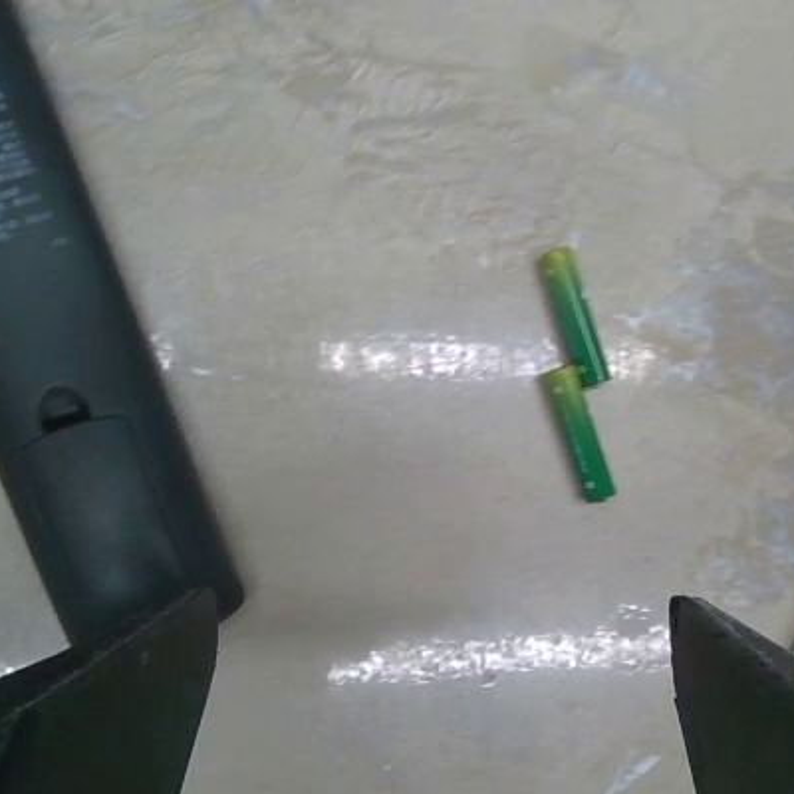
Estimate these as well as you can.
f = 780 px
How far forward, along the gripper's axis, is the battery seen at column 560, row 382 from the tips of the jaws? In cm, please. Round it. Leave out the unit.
10
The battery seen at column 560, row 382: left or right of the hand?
right
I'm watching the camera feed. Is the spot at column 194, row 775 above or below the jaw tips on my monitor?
below
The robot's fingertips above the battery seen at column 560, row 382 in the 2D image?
no
